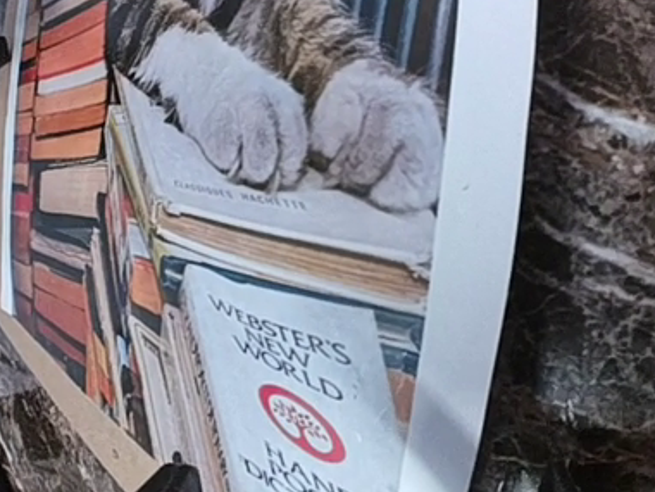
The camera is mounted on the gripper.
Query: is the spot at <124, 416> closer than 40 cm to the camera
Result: Yes
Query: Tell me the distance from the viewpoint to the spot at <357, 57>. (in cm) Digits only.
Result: 11.4
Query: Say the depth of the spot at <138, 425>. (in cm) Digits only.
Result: 19.5
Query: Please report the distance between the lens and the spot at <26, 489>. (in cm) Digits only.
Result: 34.5
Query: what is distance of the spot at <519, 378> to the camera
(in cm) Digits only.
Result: 10.2
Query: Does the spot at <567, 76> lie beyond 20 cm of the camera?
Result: No
